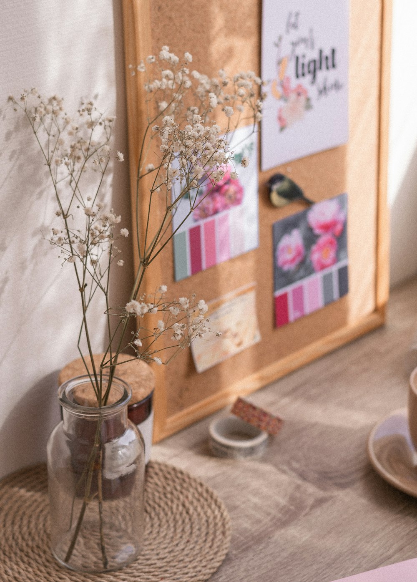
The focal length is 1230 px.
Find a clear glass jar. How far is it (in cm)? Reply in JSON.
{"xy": [96, 480], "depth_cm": 85.1}
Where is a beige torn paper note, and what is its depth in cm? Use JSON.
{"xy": [229, 328], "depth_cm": 103.7}
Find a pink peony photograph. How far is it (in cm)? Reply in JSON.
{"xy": [310, 241], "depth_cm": 108.5}
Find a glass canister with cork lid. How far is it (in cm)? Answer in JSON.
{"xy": [137, 386], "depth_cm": 91.6}
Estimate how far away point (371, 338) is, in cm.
116.7
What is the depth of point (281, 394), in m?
1.074
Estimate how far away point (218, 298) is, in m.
1.018
